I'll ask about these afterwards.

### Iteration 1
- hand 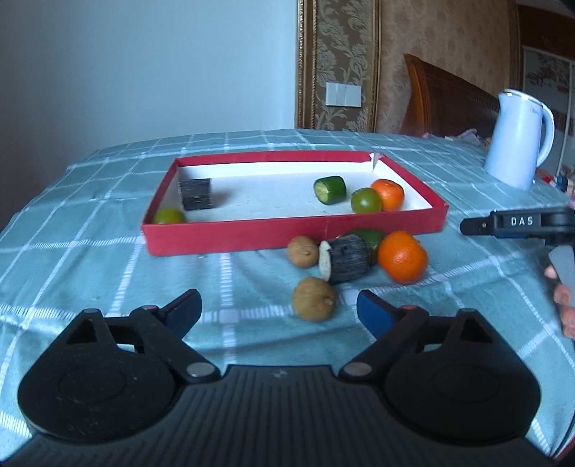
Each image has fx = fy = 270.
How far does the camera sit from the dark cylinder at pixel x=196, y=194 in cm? Approximately 27.6 centimeters.
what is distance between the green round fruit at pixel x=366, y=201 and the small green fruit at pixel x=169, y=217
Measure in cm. Approximately 20.0 centimeters.
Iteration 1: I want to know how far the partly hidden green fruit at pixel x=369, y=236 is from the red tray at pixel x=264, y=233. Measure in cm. Approximately 9.0 centimeters.

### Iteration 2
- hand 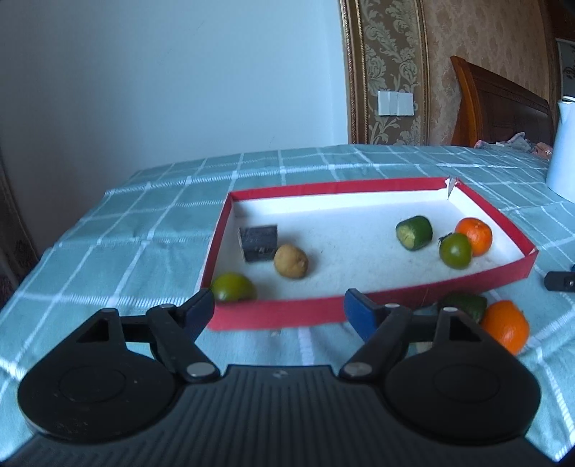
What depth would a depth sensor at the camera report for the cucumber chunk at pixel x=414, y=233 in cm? Approximately 23.7 centimeters.
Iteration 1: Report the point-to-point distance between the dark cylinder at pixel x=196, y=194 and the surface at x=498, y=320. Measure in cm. Approximately 31.8 centimeters.
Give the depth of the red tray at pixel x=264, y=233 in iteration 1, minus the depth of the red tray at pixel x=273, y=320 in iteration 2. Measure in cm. 4.9 centimeters.
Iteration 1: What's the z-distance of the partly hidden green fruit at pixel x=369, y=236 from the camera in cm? Approximately 21.7 centimeters.
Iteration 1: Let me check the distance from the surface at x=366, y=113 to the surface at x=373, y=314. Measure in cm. Approximately 108.0 centimeters.
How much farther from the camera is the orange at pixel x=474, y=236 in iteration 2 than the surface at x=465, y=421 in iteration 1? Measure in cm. 18.2 centimeters.
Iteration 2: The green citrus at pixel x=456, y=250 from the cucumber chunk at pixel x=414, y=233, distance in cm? Approximately 4.6 centimeters.
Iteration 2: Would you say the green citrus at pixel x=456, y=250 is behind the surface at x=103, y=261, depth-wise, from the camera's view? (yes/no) No.
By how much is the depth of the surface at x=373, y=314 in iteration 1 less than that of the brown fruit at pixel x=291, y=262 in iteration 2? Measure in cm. 10.2 centimeters.
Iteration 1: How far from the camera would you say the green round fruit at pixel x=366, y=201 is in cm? Approximately 27.8 centimeters.
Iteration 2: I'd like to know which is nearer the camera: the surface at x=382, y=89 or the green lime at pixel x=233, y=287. The green lime at pixel x=233, y=287.
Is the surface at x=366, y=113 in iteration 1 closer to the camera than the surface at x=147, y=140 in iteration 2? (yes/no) No.
